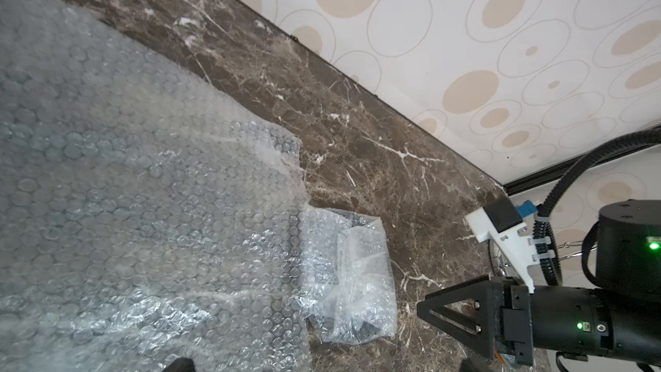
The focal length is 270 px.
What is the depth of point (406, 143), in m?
0.533
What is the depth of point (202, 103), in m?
0.283
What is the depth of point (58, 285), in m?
0.184
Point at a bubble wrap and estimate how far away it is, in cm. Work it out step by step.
Pixel: (345, 294)
Endpoints: (343, 343), (352, 212)
Size in pixels = √((352 − 343)² + (343 − 212)²) = 131 px
True size ≈ 15.0 cm
Depth = focal length × true size ÷ size in pixels = 270 × 15.0 ÷ 131 = 30.9 cm
